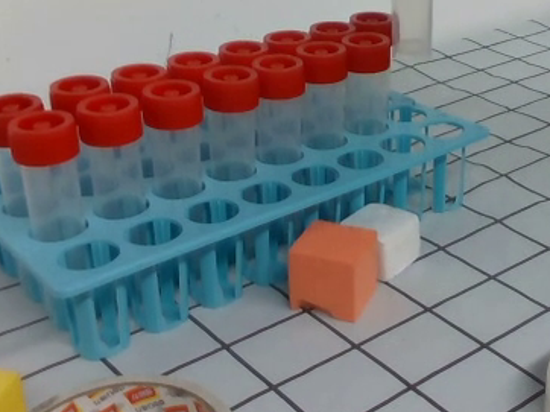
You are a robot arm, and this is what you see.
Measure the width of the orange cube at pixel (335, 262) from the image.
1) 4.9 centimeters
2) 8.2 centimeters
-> 1)
